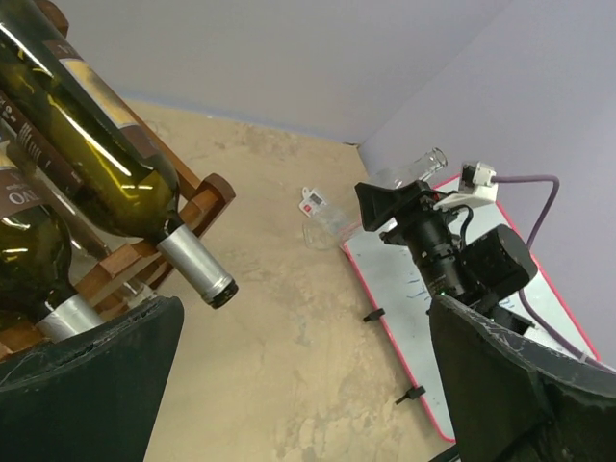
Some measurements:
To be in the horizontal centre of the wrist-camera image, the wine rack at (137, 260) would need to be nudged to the right.
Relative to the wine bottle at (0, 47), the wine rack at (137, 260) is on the right in the image.
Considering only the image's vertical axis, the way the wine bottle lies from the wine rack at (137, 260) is up.
